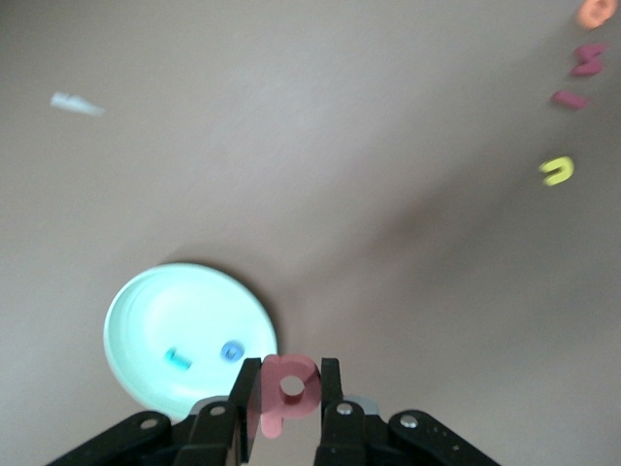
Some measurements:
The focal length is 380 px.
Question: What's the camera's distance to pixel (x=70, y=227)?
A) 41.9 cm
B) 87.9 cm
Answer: A) 41.9 cm

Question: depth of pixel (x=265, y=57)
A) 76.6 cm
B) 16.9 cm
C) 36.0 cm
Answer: C) 36.0 cm

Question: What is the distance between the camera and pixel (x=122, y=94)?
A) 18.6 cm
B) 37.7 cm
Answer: B) 37.7 cm

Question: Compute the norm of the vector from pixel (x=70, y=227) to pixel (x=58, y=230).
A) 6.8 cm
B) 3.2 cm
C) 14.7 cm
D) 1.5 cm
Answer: D) 1.5 cm

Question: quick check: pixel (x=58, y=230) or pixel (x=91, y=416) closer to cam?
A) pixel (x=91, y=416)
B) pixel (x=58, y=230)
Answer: B) pixel (x=58, y=230)

